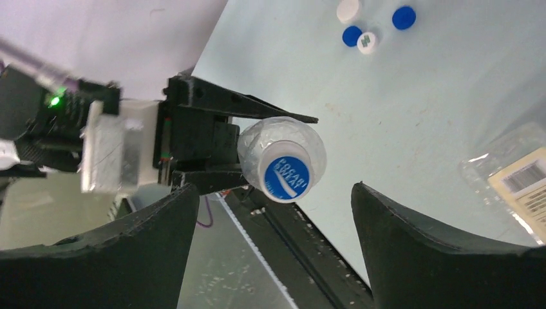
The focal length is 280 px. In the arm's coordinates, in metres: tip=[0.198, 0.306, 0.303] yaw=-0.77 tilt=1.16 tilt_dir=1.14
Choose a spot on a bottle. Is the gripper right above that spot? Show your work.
Bottle: pixel (281, 151)
Where the gripper would land: (273, 188)
Offset right in the image ≈ 0.005 m
Offset up in the image ≈ 0.019 m
Image right, in the arm's axes = (cos(yaw), sin(yaw)) = (cos(-0.77), sin(-0.77)) = (0.718, -0.696)
Image up, in the arm's axes = (-sin(yaw), cos(yaw)) = (0.696, 0.718)
Move = offset right × image right + offset up × image up = 0.005 × (0.718, -0.696) + 0.019 × (0.696, 0.718) = (0.017, 0.010) m
Goal = tip + move = (0.198, 0.306) + (0.017, 0.010) = (0.215, 0.316) m
Distance to move = √(0.017² + 0.010²) = 0.01972 m
Lined up (within 0.02 m)? 0.01972 < 0.02, so yes
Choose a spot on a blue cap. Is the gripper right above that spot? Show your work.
Blue cap: pixel (353, 32)
Where the gripper would land: (273, 188)
Offset right in the image ≈ -0.055 m, ignoring height (the point only appears right of the landing spot because of the viewpoint)
Offset up in the image ≈ 0.253 m
Image right, in the arm's axes = (cos(yaw), sin(yaw)) = (cos(-0.77), sin(-0.77)) = (0.718, -0.696)
Image up, in the arm's axes = (-sin(yaw), cos(yaw)) = (0.696, 0.718)
Move = offset right × image right + offset up × image up = -0.055 × (0.718, -0.696) + 0.253 × (0.696, 0.718) = (0.137, 0.220) m
Goal = tip + move = (0.198, 0.306) + (0.137, 0.220) = (0.335, 0.526) m
Distance to move = √(0.137² + 0.220²) = 0.259 m
Lined up (within 0.02 m)? 0.259 ≥ 0.02, so no
